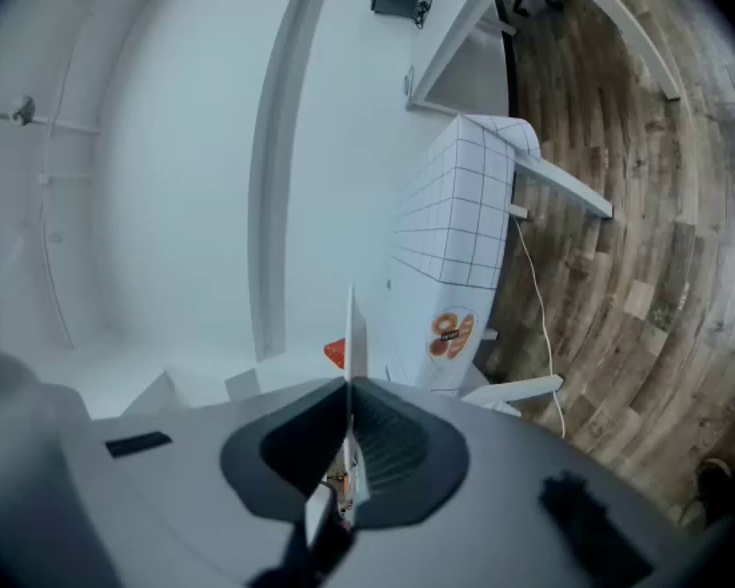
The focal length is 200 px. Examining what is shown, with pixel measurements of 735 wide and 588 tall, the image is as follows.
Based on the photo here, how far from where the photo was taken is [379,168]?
834 millimetres

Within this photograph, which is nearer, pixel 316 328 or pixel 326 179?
pixel 326 179

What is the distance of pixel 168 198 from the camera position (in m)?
0.680

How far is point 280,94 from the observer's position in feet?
2.141

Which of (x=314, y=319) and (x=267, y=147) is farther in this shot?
(x=314, y=319)

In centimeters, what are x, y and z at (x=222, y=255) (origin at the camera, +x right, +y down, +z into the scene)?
(-69.0, -17.3, 80.9)

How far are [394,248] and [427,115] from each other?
688mm

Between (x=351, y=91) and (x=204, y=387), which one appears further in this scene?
(x=204, y=387)

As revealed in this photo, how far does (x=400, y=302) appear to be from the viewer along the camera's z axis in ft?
2.450

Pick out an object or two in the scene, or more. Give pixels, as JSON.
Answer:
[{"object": "strawberry", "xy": [335, 355]}]

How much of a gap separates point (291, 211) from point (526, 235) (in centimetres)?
111.2

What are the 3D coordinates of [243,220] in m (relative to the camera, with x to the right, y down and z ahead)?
(-0.547, -0.317, 0.758)

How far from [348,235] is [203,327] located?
0.977 m

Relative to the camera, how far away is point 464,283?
449 millimetres

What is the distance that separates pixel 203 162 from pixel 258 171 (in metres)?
0.289

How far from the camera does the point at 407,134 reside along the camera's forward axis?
777 mm

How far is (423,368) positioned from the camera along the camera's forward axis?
1.735ft

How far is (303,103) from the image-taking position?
0.687 meters
